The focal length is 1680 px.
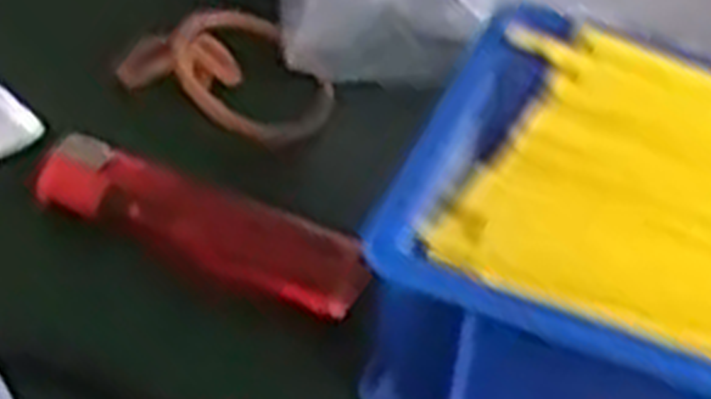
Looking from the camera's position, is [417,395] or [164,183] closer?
[417,395]

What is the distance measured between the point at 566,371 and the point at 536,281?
21 mm

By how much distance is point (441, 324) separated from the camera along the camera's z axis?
359 millimetres

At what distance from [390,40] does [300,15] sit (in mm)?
28

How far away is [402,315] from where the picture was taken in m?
0.363

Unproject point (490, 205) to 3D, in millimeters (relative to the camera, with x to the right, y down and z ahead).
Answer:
(29, 1, 370)

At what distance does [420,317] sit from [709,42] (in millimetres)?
170

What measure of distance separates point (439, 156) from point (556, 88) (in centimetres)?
3.2

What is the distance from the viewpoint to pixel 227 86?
1.517 ft

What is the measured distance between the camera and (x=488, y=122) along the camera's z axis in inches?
15.41

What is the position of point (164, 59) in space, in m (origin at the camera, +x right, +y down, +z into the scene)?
(-0.053, -0.039, 0.462)

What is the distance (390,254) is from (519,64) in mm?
68

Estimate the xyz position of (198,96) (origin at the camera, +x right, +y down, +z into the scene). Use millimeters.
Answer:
(-42, -28, 454)

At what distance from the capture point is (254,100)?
46.7 centimetres

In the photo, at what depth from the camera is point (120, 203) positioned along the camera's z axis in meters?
0.416

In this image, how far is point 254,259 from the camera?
1.350 ft

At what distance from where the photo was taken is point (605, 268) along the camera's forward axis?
36.2cm

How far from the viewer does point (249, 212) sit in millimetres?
421

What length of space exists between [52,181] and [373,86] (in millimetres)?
100
